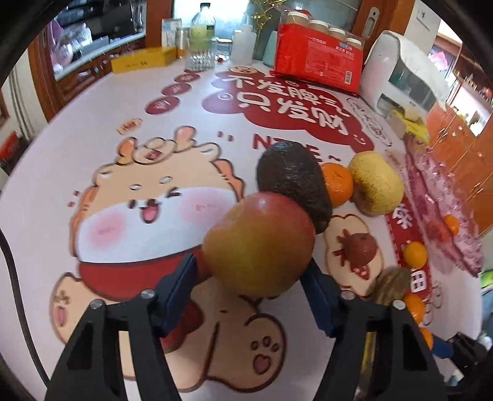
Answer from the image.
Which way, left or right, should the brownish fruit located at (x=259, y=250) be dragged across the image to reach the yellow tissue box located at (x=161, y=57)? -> left
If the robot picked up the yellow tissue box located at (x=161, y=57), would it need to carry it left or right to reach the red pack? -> right
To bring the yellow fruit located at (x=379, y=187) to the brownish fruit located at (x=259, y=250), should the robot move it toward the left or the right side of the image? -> left
